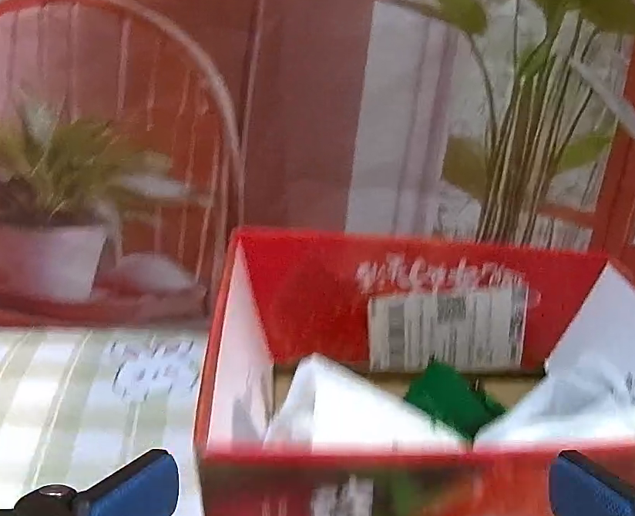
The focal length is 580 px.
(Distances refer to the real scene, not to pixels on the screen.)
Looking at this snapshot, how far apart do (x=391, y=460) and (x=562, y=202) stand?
44.8 centimetres

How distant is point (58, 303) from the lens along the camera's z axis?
58.9 centimetres

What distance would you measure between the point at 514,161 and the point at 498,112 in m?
0.053

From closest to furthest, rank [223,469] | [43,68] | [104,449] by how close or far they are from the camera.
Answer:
[223,469] → [104,449] → [43,68]

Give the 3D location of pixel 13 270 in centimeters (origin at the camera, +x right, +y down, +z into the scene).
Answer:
(-33.5, 0.7, 57.3)

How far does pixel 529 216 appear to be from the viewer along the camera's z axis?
56.9 centimetres

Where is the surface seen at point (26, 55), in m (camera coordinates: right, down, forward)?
(-0.284, -0.201, 0.487)

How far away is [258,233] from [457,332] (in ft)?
0.548

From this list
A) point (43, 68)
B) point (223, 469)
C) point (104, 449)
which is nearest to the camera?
point (223, 469)

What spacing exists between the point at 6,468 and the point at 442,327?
0.328 metres

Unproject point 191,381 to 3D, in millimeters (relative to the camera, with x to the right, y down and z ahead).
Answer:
(-97, 93, 427)

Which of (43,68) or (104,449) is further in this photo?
(43,68)

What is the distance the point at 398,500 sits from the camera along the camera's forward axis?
213 mm

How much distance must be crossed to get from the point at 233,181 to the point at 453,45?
0.243m

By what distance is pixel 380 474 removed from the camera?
20.6 cm

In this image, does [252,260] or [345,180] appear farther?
[345,180]

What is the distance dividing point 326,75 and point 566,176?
0.863 feet

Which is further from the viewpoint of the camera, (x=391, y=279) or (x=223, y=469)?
(x=391, y=279)

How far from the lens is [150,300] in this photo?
1.949 feet

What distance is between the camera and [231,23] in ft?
1.599

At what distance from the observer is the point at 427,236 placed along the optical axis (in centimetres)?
57.7

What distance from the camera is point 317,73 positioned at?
20.03 inches

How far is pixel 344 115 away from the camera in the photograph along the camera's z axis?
20.68 inches
